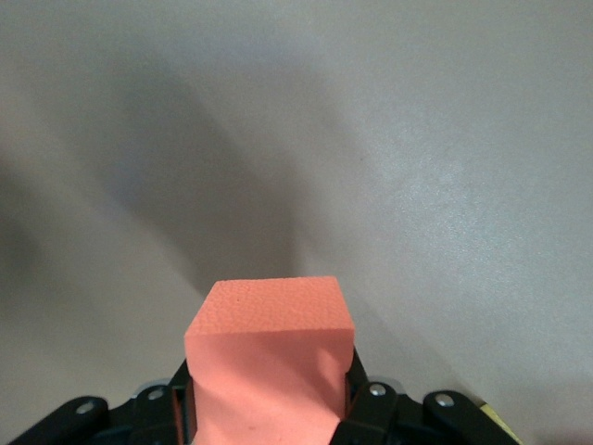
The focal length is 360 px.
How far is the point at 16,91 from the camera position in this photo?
0.223m

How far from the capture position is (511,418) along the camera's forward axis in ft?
0.823

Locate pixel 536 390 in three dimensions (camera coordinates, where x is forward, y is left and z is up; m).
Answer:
(0.244, -0.163, -0.114)

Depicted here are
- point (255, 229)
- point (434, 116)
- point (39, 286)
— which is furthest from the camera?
point (39, 286)

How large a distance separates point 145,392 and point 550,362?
0.254 metres

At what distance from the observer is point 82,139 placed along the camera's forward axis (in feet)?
0.744

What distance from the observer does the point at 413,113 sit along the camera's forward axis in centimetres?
20.6

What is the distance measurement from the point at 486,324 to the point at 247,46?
229mm

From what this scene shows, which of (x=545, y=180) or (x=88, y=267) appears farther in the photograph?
(x=88, y=267)

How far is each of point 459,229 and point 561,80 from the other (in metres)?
0.097

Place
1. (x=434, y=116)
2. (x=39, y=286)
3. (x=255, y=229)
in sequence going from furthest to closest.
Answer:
(x=39, y=286) → (x=255, y=229) → (x=434, y=116)

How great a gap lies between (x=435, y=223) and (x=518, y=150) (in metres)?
0.062

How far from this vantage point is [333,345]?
0.416 feet

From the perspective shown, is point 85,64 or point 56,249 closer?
point 85,64

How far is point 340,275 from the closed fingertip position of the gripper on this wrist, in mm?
84

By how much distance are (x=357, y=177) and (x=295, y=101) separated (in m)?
0.058

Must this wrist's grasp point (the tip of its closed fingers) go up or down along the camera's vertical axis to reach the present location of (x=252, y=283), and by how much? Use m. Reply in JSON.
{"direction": "up", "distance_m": 0.033}

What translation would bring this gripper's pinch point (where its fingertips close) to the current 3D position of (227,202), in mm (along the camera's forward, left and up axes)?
(65, 35, 73)

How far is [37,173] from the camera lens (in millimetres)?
235

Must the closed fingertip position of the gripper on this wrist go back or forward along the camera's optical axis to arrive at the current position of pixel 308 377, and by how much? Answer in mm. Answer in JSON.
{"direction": "back", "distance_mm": 36}

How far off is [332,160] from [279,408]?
139mm

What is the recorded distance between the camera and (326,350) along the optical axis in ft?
0.417

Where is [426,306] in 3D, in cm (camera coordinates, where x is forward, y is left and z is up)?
(23.5, -8.4, -5.4)

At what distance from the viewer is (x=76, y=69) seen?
0.709 feet

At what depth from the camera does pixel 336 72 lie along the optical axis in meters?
0.204

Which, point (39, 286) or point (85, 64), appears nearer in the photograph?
point (85, 64)

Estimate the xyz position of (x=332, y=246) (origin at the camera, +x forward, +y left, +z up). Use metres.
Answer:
(0.230, -0.021, -0.014)
